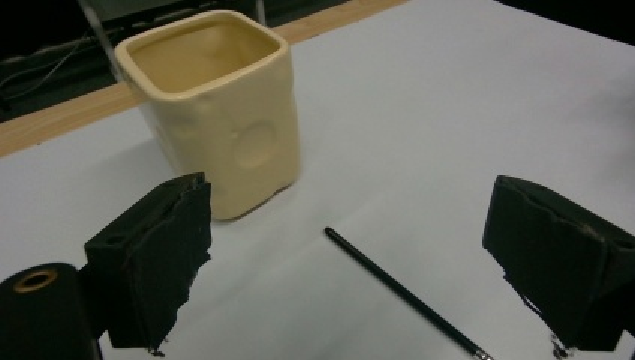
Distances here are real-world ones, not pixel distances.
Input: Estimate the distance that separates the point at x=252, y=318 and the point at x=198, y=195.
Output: 5.1 inches
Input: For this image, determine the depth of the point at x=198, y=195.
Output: 3.4 inches
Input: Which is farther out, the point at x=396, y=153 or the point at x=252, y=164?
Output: The point at x=396, y=153
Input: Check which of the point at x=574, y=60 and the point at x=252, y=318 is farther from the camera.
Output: The point at x=574, y=60
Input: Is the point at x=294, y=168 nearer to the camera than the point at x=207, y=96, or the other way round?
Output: The point at x=207, y=96
